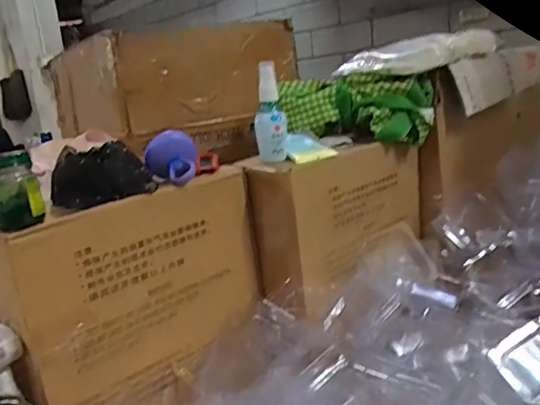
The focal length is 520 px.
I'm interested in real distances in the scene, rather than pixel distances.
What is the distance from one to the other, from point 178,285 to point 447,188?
1.449 ft

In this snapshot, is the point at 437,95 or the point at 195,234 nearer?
the point at 195,234

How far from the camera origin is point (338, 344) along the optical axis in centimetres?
57.5

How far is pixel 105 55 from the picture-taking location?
2.644 feet

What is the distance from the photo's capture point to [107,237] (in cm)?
51.1

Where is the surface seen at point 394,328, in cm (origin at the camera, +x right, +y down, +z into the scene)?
(14.5, 14.7, 60.4)

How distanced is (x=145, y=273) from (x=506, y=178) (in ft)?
1.83

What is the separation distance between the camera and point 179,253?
0.58 m

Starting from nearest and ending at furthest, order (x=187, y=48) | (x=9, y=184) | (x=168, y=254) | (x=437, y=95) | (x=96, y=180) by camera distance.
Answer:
(x=9, y=184) < (x=96, y=180) < (x=168, y=254) < (x=437, y=95) < (x=187, y=48)

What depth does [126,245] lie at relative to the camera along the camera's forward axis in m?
0.53

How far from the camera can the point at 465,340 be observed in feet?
2.03

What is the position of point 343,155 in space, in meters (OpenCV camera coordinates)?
(0.093, -0.059, 0.654)

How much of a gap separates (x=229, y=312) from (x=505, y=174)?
47.3 centimetres

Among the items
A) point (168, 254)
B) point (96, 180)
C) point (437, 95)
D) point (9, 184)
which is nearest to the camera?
point (9, 184)

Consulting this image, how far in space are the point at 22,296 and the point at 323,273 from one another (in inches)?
13.41

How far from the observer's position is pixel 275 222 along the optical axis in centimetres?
62.5

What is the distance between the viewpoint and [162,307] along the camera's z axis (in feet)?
1.86

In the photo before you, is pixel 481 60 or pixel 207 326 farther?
pixel 481 60

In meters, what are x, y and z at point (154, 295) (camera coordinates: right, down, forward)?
(-0.125, 0.100, 0.560)

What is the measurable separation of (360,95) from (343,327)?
1.060 ft

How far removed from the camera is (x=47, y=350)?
19.49 inches

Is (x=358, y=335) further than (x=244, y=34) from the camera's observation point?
No

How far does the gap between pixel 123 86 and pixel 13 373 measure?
0.43 metres
